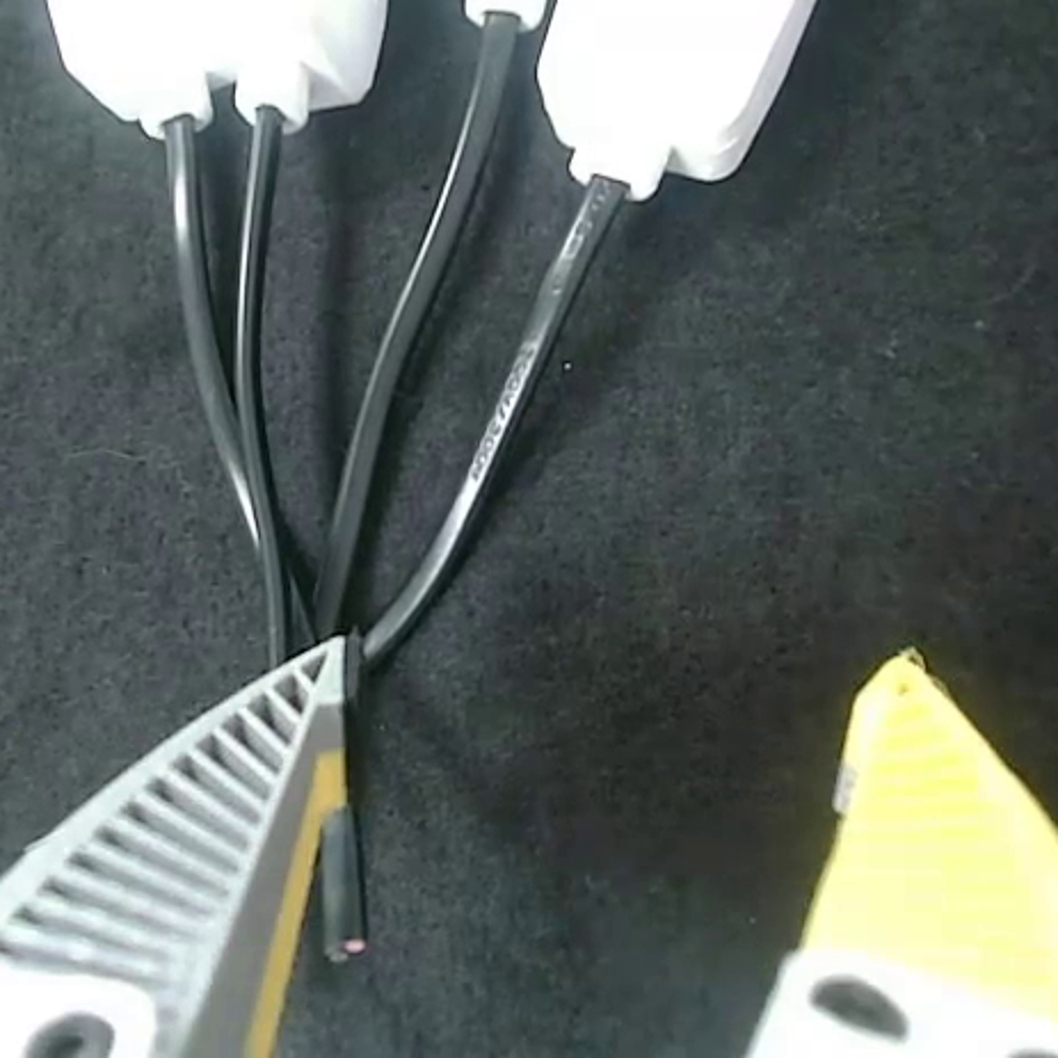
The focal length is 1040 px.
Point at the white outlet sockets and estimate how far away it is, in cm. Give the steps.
Position in the image: (213, 30)
Opposite edges: (60, 49), (380, 49)
Size in pixels = 380 - 60 = 320 px
True size ≈ 5.2 cm
Distance = focal length * true size / size in pixels = 1040 * 5.2 / 320 = 16.9 cm
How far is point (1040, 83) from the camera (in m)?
0.139
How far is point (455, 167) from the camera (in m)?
0.159
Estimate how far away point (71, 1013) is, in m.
0.073
